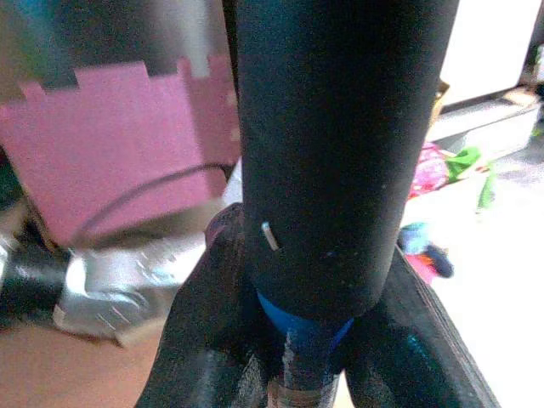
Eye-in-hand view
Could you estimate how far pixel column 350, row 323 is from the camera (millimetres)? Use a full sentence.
The range from the camera to pixel column 350, row 323 is 65 mm.

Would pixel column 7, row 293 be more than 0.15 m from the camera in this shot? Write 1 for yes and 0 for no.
1

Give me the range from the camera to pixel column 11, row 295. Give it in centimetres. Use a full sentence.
From the viewpoint of this photo, pixel column 11, row 295 is 23.2 cm away.

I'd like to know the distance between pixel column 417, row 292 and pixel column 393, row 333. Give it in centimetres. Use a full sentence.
The straight-line distance between pixel column 417, row 292 and pixel column 393, row 333 is 0.9 cm.

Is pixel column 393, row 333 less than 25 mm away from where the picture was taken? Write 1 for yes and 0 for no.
0

